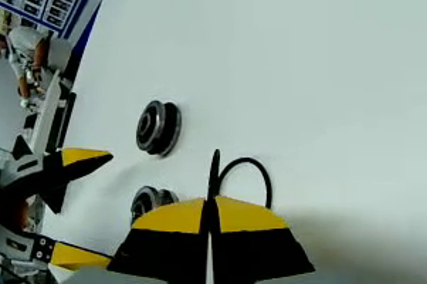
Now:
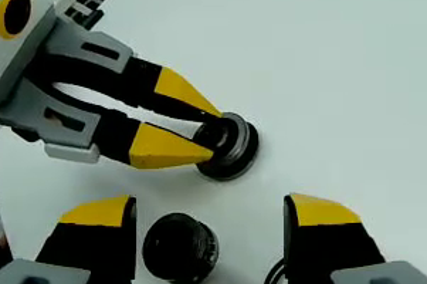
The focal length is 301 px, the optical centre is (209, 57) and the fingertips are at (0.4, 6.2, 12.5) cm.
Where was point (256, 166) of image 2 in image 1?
[181, 140]
